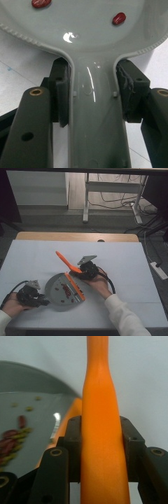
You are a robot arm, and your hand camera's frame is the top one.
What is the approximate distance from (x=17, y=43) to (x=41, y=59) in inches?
0.88

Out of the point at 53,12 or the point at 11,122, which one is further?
the point at 53,12

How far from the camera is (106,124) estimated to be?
0.084m

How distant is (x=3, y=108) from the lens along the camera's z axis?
10.3 cm

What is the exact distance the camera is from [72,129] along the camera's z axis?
83 mm

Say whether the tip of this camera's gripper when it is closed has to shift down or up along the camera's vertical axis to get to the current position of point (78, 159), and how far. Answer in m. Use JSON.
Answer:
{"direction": "down", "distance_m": 0.043}

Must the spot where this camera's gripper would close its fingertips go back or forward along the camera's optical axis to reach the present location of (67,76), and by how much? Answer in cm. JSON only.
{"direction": "back", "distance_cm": 1.8}

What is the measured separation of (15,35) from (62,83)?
0.040 meters

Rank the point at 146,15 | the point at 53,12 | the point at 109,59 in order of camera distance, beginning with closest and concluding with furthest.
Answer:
the point at 109,59 → the point at 53,12 → the point at 146,15

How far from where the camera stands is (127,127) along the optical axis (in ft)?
0.411

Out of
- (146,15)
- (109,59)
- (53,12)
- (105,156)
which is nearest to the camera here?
(105,156)

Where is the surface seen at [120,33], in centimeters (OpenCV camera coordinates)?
(3.3, -4.5, 13.8)

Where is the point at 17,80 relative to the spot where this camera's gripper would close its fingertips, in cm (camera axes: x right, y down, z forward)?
(-5.1, 0.2, 0.3)

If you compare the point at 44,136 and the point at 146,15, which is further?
the point at 146,15

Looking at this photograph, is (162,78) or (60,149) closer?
(60,149)

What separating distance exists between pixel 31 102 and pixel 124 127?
0.168 ft

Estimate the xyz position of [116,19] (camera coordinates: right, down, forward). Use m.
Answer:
(0.029, -0.058, 0.135)

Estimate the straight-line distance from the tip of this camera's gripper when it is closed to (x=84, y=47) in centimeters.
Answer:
2.9

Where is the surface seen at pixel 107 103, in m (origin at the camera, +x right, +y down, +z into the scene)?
(0.014, 0.011, 0.088)

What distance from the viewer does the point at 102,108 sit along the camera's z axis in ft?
0.285

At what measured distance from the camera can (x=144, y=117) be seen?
8.2cm

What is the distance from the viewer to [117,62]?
0.098 meters

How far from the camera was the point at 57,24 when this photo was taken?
122mm

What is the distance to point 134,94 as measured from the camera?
0.258ft

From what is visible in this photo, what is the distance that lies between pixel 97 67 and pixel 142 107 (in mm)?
36

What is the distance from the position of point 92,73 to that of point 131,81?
0.089 feet

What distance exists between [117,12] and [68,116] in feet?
0.365
